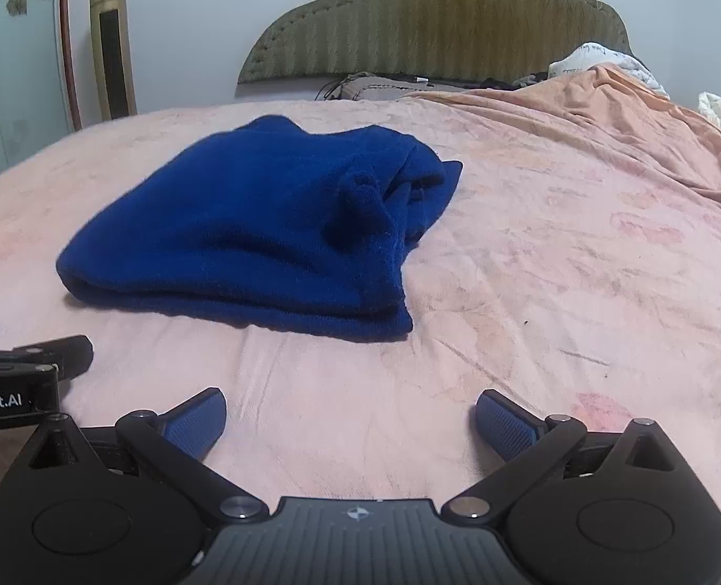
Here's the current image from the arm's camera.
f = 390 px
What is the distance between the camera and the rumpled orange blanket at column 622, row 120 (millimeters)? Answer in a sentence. The rumpled orange blanket at column 622, row 120 sits 527 mm from the camera.
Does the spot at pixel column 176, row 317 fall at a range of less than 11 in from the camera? Yes
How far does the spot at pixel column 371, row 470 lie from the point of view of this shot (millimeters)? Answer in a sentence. The distance between the lens and the spot at pixel column 371, row 470 is 124 mm.
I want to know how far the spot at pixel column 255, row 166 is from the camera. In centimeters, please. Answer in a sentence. Looking through the camera, the spot at pixel column 255, row 166 is about 27.1 cm away.
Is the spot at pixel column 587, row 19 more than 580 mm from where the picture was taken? Yes
